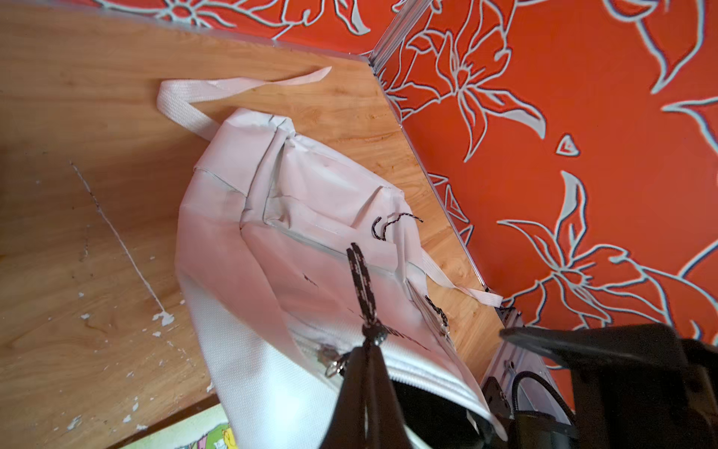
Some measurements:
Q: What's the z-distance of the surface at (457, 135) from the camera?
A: Roughly 0.631 metres.
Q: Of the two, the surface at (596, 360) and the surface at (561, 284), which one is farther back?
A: The surface at (561, 284).
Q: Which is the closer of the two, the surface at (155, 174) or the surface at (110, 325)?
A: The surface at (110, 325).
